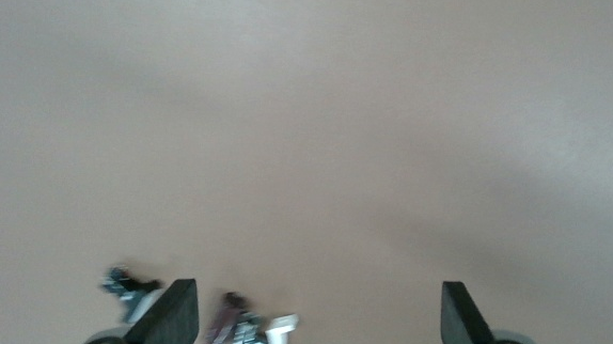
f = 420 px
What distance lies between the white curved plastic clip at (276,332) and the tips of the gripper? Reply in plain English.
It measures 35.3 centimetres.
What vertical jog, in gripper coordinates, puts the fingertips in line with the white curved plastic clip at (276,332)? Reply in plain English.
The gripper should go 17.8 centimetres down.
